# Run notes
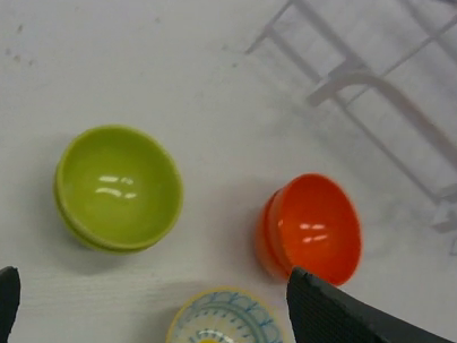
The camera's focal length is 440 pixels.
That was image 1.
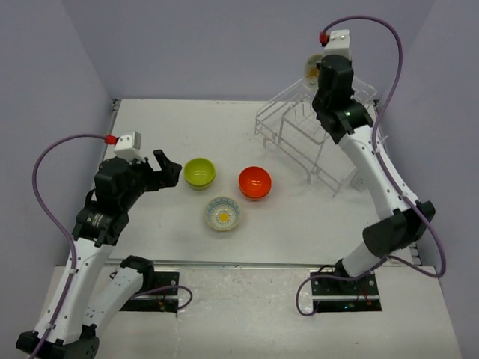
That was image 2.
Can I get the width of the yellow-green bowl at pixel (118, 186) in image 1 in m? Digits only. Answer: 0.113
